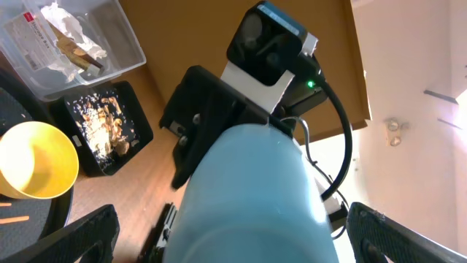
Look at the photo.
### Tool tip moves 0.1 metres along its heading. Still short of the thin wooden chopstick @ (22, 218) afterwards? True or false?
true

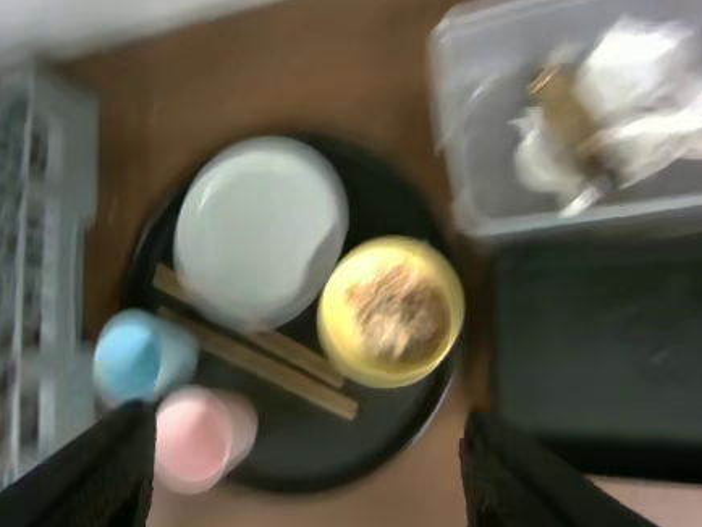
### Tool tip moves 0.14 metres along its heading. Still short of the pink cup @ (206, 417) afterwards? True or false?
true

